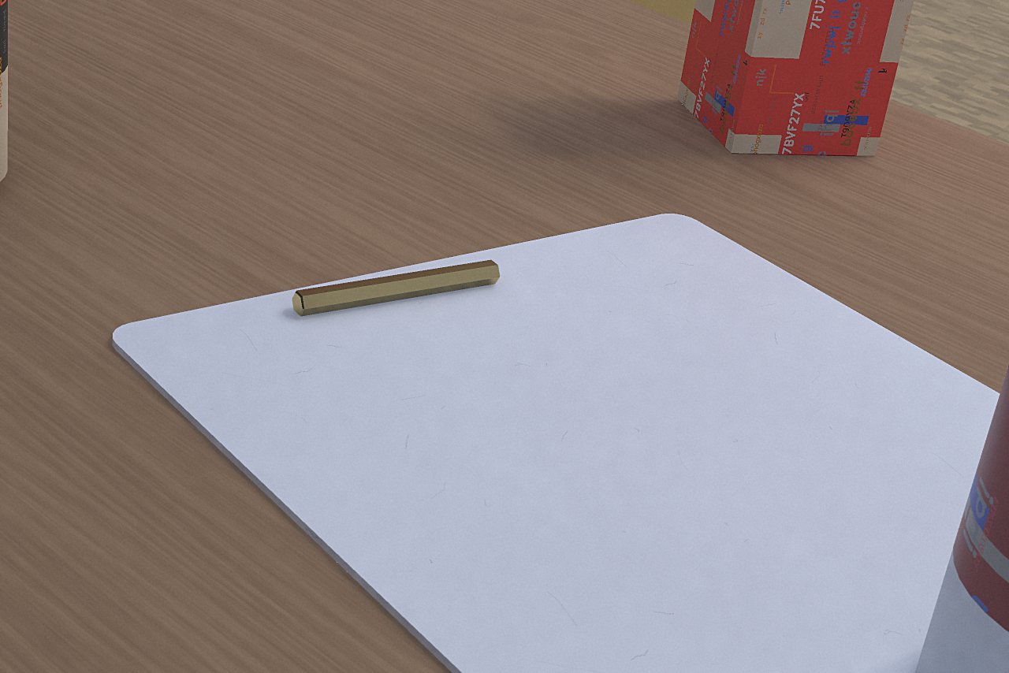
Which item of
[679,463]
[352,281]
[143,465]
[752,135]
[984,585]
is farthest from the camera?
[752,135]

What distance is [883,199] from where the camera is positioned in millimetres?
742

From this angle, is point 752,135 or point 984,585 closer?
point 984,585

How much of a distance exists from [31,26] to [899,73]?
3.445m

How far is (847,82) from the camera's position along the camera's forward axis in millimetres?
765

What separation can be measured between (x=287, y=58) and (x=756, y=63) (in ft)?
0.713

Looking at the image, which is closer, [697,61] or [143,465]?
[143,465]

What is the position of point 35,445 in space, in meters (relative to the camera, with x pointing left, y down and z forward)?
(0.132, 0.031, 0.484)

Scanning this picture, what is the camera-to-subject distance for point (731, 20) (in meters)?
0.763

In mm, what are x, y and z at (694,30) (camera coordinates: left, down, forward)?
(-89, -143, 801)

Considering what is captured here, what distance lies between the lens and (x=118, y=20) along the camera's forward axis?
81.6 centimetres

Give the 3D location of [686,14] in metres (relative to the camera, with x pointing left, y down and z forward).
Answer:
(-0.179, -0.316, 1.689)

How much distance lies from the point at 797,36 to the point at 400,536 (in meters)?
0.372

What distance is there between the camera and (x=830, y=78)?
76.1 centimetres

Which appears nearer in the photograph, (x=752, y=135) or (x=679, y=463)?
(x=679, y=463)

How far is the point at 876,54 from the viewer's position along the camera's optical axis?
762 millimetres

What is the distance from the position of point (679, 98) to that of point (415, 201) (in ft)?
0.649

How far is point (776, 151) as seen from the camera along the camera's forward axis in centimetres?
77.2

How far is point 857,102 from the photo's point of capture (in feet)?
2.530

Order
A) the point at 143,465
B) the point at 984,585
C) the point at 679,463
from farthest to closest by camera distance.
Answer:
the point at 679,463, the point at 143,465, the point at 984,585

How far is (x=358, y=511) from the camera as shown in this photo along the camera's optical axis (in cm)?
47.1

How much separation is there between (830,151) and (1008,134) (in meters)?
3.109

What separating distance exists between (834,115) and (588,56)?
0.147 meters
